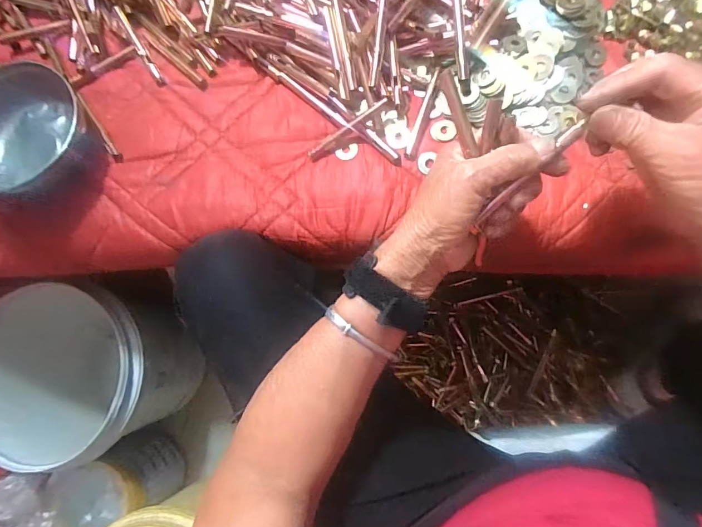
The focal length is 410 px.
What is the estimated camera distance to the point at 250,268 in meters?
0.368

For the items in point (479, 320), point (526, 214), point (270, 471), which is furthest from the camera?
point (479, 320)

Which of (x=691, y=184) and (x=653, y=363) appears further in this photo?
(x=653, y=363)

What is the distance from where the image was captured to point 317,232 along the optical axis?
38.5 cm

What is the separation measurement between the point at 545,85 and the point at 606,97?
134 millimetres

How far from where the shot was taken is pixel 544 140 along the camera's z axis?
10.38 inches

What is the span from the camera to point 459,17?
1.211ft

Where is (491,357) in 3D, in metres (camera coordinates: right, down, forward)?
(0.217, 0.144, 0.625)

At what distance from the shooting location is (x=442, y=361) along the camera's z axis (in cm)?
64.5

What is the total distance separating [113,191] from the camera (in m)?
0.411

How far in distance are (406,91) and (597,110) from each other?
184 mm

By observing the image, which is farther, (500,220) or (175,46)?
(175,46)

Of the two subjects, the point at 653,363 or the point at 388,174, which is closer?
the point at 388,174

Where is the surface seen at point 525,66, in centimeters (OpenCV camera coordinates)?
(15.9, -17.9, 36.8)

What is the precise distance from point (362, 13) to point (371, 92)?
0.077 m

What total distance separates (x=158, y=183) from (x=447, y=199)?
294 millimetres

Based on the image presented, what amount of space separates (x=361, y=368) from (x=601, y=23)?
15.25 inches

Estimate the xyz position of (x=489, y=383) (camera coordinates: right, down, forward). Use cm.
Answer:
(21.1, 18.3, 62.1)

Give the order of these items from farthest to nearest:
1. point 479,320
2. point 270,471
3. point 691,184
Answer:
1. point 479,320
2. point 270,471
3. point 691,184

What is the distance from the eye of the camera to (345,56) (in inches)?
14.87

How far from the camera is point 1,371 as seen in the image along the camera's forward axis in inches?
27.96

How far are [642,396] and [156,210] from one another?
0.750 m

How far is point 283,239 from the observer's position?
0.386 meters
